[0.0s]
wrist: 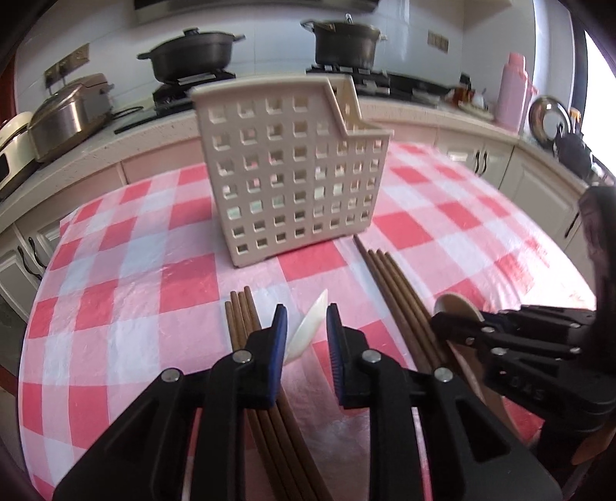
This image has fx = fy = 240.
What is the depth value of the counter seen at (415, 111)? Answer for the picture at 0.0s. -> It's roughly 427 mm from the lens.
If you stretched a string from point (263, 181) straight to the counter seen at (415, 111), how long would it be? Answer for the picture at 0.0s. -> approx 472 mm
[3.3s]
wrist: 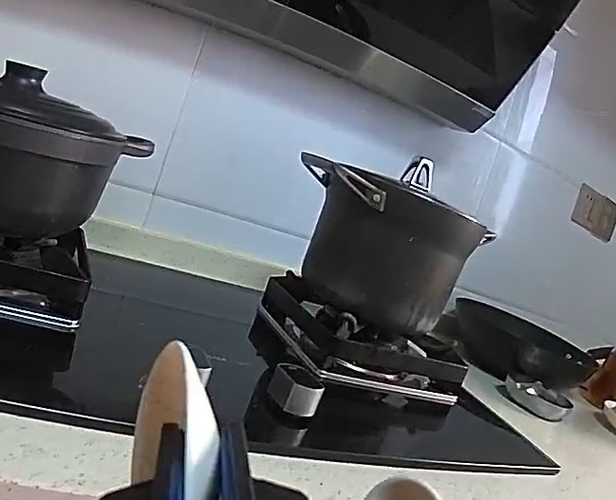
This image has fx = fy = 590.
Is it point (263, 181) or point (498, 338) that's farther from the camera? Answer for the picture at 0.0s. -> Point (263, 181).
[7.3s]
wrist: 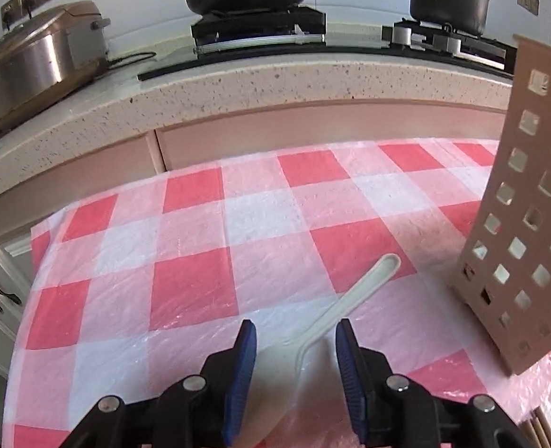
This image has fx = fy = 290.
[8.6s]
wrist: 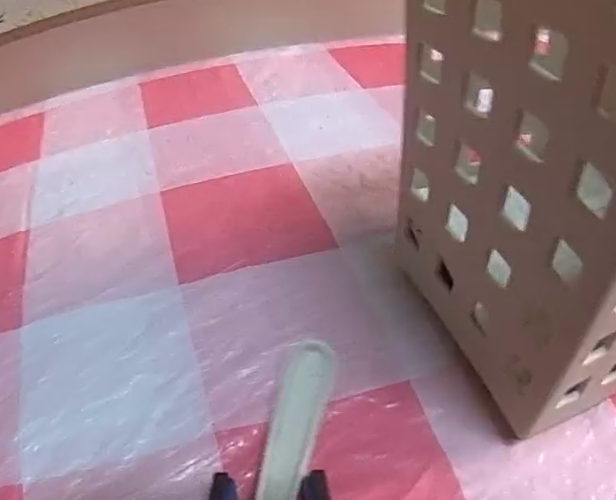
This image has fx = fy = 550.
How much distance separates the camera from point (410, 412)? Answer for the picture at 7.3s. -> I'd say 58 mm.
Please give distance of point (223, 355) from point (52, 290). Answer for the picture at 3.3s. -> That's roughly 182 mm.
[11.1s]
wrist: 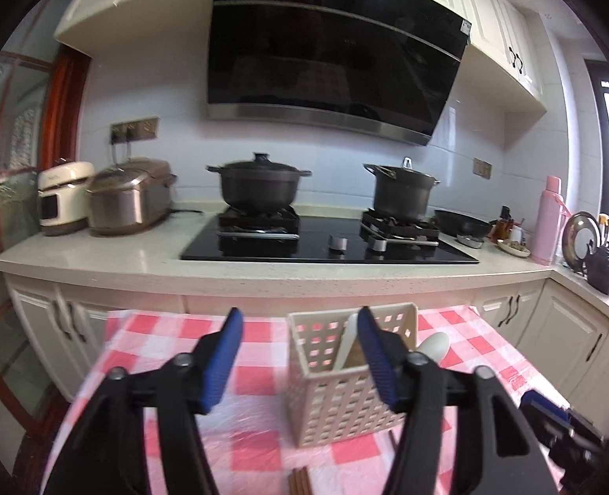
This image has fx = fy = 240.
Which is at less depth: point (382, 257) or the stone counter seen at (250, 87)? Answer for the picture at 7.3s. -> Should be point (382, 257).
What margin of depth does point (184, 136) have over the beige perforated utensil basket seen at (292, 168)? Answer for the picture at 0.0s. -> Point (184, 136) sits 157 mm further back.
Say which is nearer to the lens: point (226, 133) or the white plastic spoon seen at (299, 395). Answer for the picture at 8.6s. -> The white plastic spoon seen at (299, 395) is nearer.
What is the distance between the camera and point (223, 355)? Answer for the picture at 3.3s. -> 573 mm, roughly.
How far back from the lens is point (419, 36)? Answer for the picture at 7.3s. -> I'd estimate 495 mm.
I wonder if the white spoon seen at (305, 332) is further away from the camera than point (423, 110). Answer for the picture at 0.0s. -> no
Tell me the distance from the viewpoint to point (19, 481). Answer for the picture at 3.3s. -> Its depth is about 275 mm.
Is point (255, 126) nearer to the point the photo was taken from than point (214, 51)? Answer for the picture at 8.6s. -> yes
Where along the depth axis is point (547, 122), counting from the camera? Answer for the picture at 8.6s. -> 92 mm.
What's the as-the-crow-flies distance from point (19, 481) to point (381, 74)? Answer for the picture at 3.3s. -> Close to 761 mm.
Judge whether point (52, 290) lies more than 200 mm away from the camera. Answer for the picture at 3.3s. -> yes
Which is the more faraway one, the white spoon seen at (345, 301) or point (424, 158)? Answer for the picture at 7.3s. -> The farther one is point (424, 158).
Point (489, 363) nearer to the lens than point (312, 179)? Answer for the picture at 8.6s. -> yes
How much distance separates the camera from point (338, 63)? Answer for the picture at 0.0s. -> Maybe 514 mm.
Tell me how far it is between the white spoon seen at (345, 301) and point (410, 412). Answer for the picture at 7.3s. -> Somewhere around 96 mm.
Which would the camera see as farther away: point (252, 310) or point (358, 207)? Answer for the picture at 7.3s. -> Point (358, 207) is more distant.
